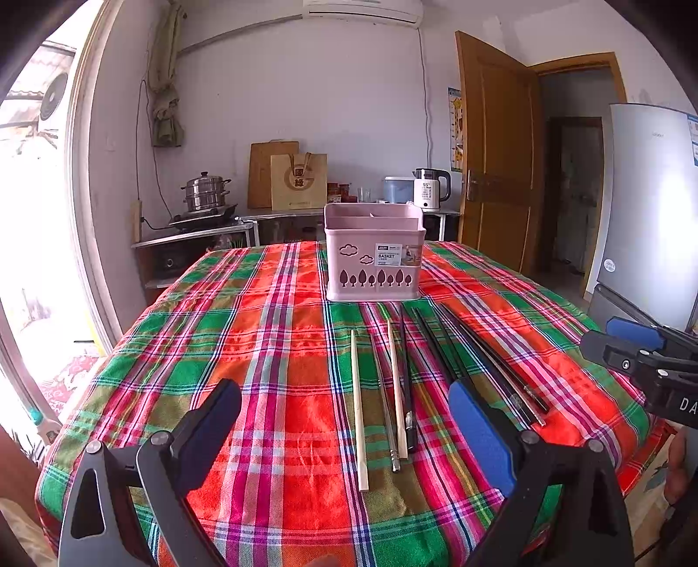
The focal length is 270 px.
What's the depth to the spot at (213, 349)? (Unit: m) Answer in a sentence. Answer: The depth of the spot at (213, 349) is 0.296 meters.
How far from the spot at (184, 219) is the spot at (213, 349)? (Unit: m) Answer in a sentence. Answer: The distance from the spot at (213, 349) to the spot at (184, 219) is 1.227 meters.
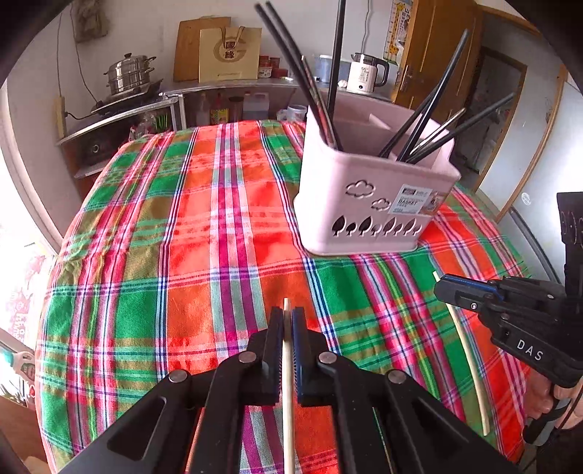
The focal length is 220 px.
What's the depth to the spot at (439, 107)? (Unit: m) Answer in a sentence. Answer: The depth of the spot at (439, 107) is 1.056 meters.
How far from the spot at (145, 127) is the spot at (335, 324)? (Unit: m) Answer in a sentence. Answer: The distance from the spot at (335, 324) to the spot at (145, 127) is 1.195 meters.
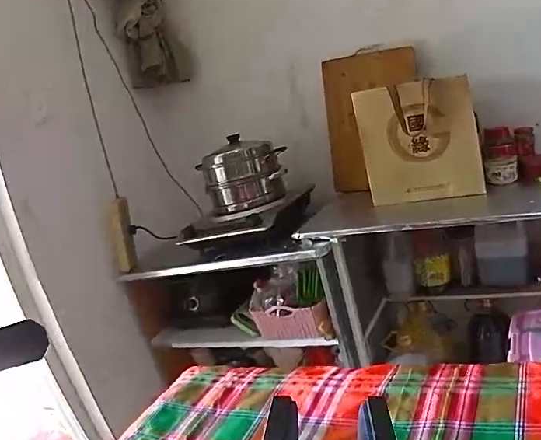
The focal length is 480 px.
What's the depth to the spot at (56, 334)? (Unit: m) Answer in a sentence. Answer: The depth of the spot at (56, 334) is 1.333 meters.
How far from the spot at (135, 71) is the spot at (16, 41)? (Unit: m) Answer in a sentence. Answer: The distance from the spot at (16, 41) to the spot at (135, 71) is 0.503 meters.
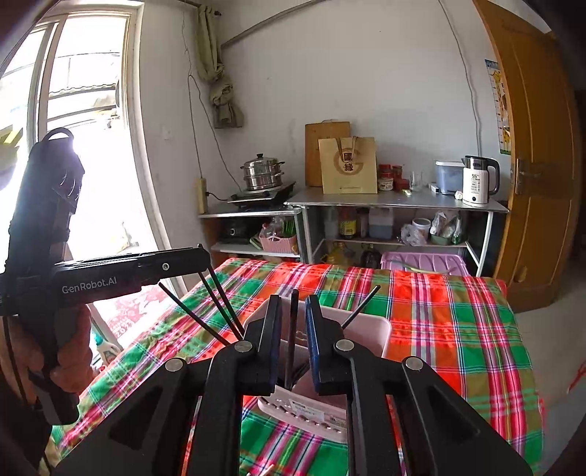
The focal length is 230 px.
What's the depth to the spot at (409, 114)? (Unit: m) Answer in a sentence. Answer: The depth of the spot at (409, 114) is 1.099 meters.
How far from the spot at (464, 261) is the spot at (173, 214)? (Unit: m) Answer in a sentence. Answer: The distance from the spot at (173, 214) to the spot at (464, 261) is 1.861 meters.
